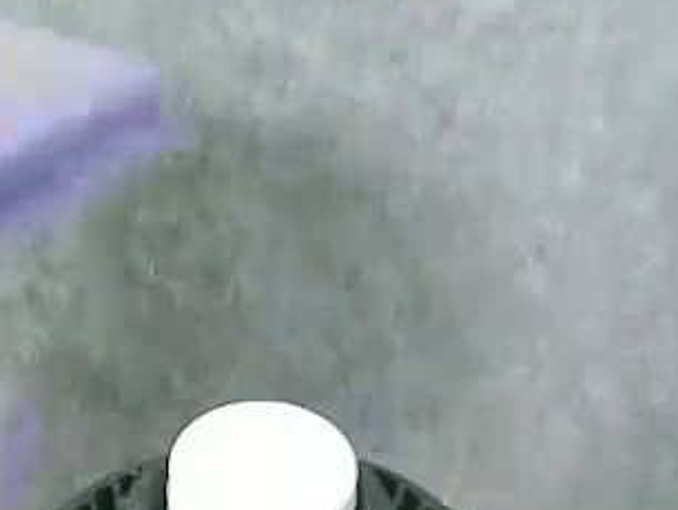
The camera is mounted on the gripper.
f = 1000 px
depth at pixel <167, 333>:
13.3 inches.
pixel <530, 373> depth:
12.9 inches.
camera depth of pixel <612, 127>:
14.3 inches.
